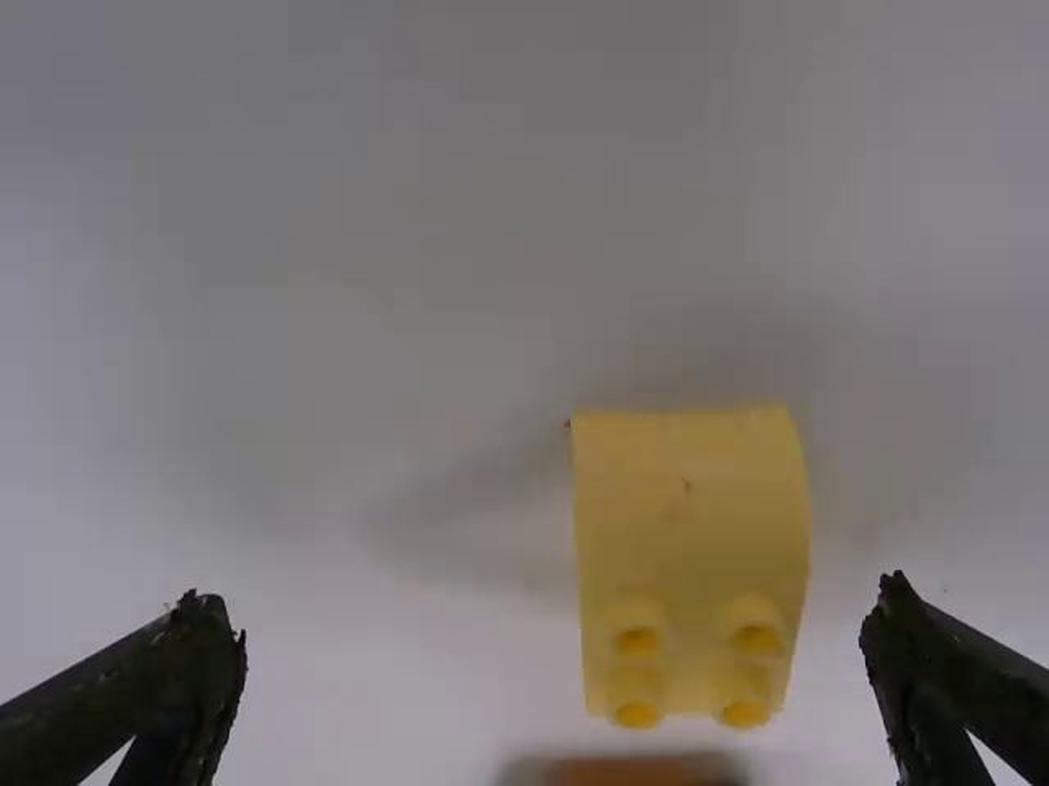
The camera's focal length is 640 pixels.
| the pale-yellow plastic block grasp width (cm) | 2.9 |
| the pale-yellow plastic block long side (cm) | 4.4 |
